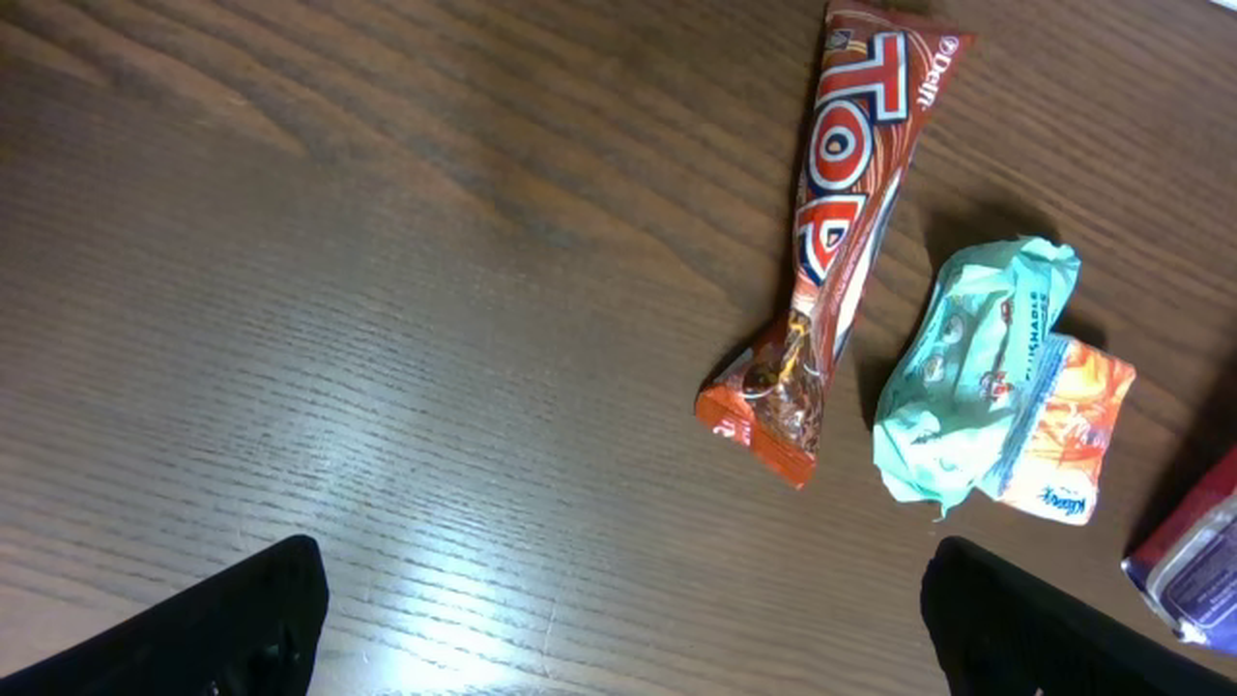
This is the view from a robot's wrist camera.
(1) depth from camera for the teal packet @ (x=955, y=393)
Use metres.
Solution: approximately 0.245 metres
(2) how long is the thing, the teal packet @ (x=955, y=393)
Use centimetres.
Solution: approximately 11.4 centimetres
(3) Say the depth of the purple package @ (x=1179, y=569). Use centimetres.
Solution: approximately 28.3 centimetres
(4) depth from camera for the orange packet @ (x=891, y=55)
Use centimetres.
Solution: approximately 21.5 centimetres
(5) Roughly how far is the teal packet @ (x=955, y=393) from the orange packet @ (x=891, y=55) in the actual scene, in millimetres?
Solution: approximately 128 millimetres
